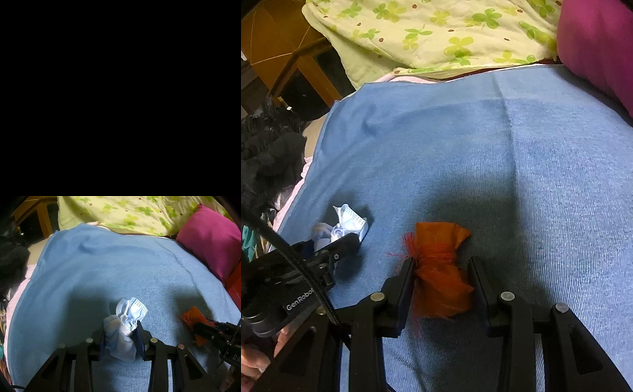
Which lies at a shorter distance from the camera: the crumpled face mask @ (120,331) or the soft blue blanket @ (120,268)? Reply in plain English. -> Closer: the crumpled face mask
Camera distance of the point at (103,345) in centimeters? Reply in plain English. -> I'd estimate 8.2 centimetres.
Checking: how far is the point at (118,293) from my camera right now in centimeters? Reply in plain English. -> The point at (118,293) sits about 16.3 centimetres away.
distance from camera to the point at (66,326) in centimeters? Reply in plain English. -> 13.0 centimetres from the camera.
